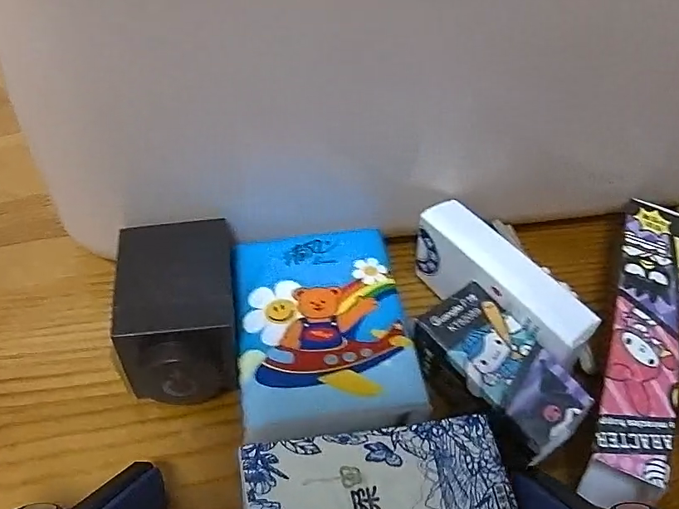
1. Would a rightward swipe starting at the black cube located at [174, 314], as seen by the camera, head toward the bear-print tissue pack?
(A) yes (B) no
(A)
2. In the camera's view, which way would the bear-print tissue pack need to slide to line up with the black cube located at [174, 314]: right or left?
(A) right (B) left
(B)
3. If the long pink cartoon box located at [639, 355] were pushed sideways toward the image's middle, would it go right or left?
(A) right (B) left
(B)
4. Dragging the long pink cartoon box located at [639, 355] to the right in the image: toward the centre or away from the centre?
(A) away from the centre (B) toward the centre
(A)
